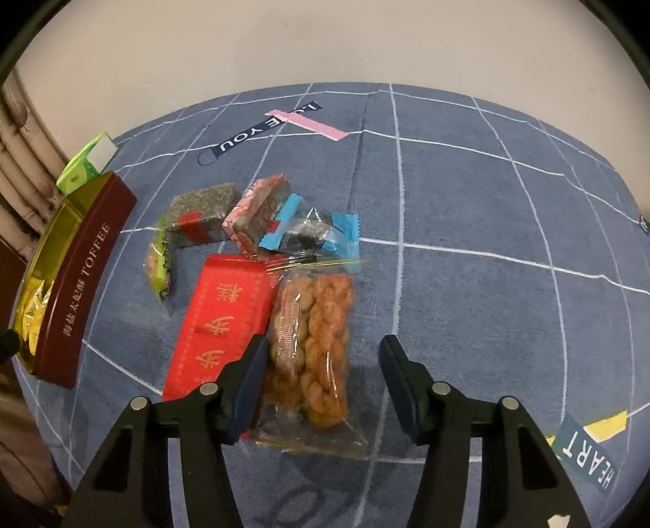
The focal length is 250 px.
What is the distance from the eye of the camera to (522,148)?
0.645 feet

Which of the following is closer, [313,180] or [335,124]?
[313,180]

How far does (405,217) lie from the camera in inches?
6.51

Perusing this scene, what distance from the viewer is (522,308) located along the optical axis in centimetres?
12.4

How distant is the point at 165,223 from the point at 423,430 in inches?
7.90

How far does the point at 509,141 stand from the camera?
203 millimetres

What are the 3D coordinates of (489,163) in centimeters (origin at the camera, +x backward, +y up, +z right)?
(-18.7, 11.0, 16.0)

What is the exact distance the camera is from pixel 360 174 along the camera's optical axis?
19.1 centimetres

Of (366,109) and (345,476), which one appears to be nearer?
(345,476)

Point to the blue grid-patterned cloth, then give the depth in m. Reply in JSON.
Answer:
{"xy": [488, 202], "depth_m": 0.165}

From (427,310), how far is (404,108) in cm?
25.0

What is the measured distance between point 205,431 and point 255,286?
0.091 m

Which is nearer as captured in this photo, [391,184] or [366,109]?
[391,184]

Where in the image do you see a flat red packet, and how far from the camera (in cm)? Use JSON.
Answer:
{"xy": [219, 321], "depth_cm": 13.2}

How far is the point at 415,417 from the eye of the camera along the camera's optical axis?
2.60 inches

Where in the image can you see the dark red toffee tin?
(77, 292)

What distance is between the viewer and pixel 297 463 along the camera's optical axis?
0.103m

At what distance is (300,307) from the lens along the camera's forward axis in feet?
0.397

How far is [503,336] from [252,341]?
139 millimetres

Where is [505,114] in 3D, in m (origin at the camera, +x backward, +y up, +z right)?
(-0.236, 0.236, 0.265)
